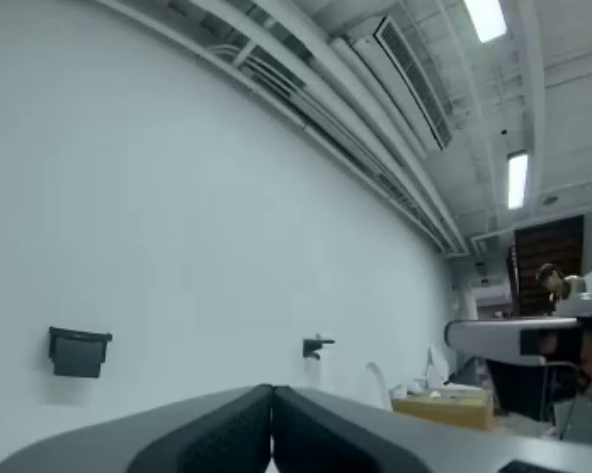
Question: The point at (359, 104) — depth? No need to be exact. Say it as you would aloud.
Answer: one hundred sixty centimetres

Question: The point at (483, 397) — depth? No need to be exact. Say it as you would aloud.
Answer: one hundred forty-three centimetres

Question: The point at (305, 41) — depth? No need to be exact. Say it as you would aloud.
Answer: one hundred nineteen centimetres

